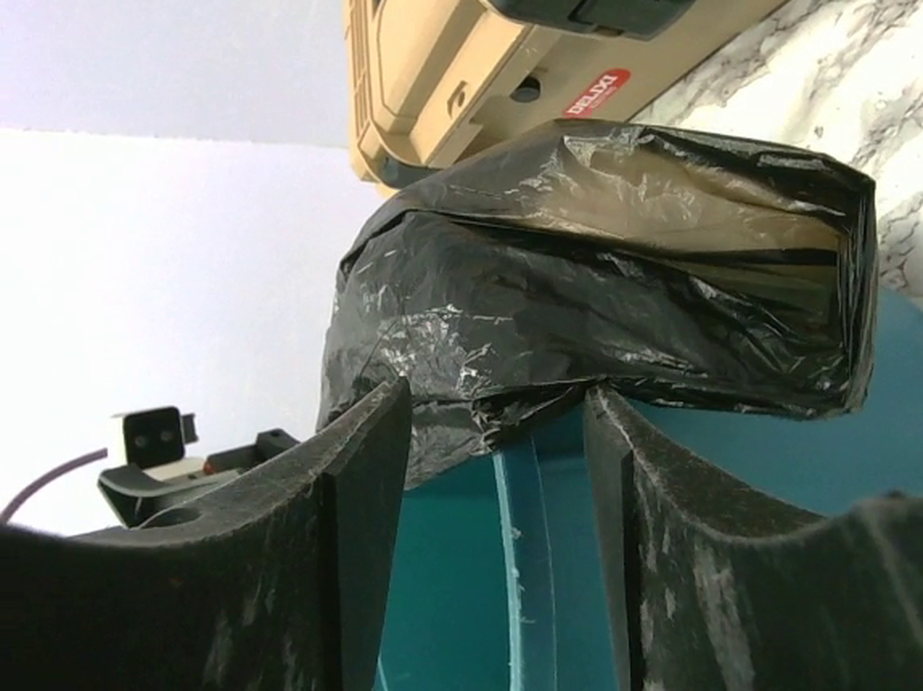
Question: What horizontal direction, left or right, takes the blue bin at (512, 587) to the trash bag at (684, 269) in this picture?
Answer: right

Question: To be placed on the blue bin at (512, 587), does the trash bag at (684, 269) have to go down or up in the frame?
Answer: down

